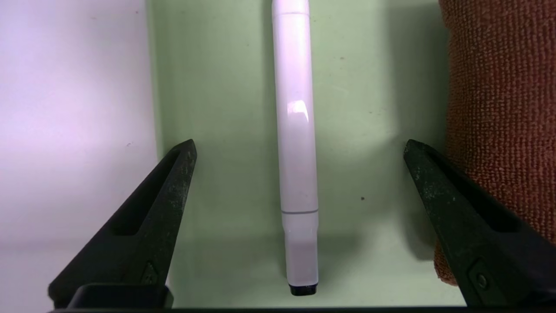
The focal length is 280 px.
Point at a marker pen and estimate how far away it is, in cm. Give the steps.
Location: (296, 130)
Edges: (278, 148), (315, 146)
Span in the image = sqrt((315 - 278)^2 + (148 - 146)^2) = 37 px
Actual span ≈ 1.5 cm
Depth = focal length * actual span / span in the image = 280 * 1.5 / 37 = 11.4 cm
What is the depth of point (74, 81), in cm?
13.0
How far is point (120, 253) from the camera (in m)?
0.067
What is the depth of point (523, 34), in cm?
8.1
